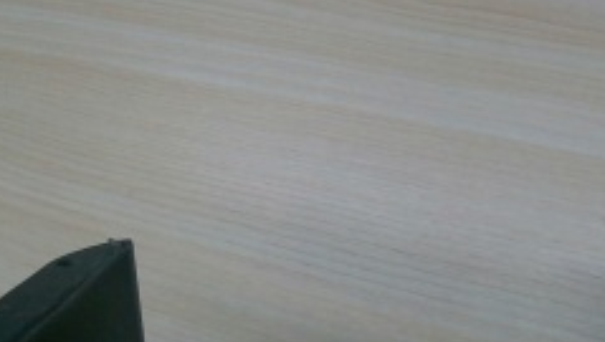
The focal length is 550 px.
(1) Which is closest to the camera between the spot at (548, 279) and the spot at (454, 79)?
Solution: The spot at (548, 279).
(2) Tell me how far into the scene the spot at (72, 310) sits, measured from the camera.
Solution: Approx. 6.9 centimeters.
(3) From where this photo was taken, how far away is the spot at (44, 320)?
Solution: Approx. 6.4 centimeters.
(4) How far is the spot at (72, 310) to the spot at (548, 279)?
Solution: Approx. 10.2 centimeters.
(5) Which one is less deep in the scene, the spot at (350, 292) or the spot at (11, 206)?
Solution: The spot at (350, 292).
